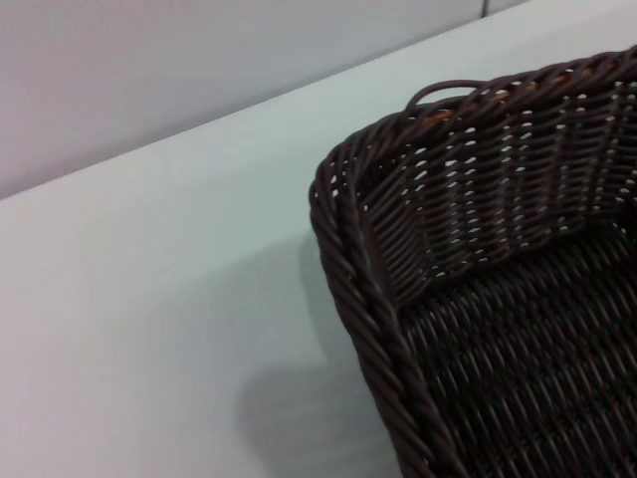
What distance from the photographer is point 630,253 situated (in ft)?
1.169

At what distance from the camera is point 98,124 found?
1.330ft

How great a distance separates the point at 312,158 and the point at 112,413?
0.197 meters

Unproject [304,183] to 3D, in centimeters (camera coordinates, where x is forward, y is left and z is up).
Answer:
(39.7, 0.5, 3.8)

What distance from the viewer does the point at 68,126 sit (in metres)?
0.398

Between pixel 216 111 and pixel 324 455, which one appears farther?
pixel 216 111

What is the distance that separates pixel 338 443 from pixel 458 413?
6.4 cm

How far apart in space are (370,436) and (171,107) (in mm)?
251

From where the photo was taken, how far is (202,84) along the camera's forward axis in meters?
0.408

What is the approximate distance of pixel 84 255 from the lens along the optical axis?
39.0 cm

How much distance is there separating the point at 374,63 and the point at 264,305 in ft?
0.655

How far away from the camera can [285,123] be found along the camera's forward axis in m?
0.420

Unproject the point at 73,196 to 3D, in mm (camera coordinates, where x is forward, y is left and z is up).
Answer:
(412, 161, 30)

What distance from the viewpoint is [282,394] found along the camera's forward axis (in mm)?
330

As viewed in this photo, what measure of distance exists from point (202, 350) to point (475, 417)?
0.502 ft

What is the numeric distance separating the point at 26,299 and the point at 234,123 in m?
0.177

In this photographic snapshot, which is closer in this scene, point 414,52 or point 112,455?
point 112,455

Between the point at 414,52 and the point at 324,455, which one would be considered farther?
the point at 414,52

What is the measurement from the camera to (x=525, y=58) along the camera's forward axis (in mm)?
426

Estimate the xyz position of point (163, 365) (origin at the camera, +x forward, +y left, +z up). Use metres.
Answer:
(0.344, 0.084, -0.070)

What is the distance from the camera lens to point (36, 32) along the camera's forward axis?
13.17 inches
